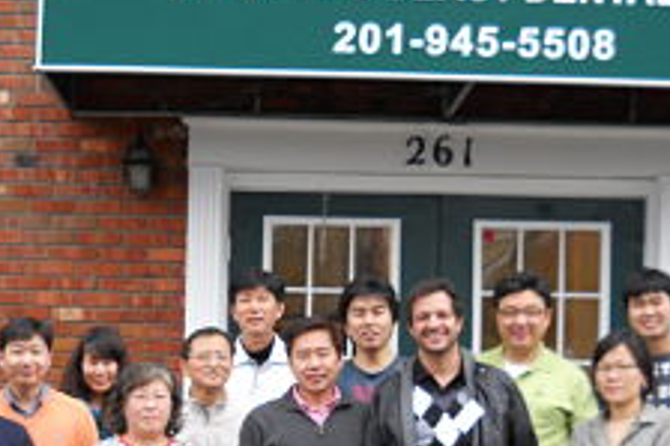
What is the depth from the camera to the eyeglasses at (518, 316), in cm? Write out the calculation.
Opposite edges: (495, 316), (547, 317)
True size parallel to the image plane ≈ 18.4 cm
Size in pixels = √((547 - 495)² + (317 - 316)²) = 52 px
Focal length ≈ 1520 px
Depth = focal length × true size / size in pixels = 1520 × 18.4 / 52 = 537.8 cm
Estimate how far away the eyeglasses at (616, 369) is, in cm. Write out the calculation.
Opposite edges: (593, 367), (640, 371)
True size parallel to the image plane ≈ 15.0 cm
Size in pixels = √((640 - 593)² + (371 - 367)²) = 47 px
Depth = focal length × true size / size in pixels = 1520 × 15.0 / 47 = 485.1 cm
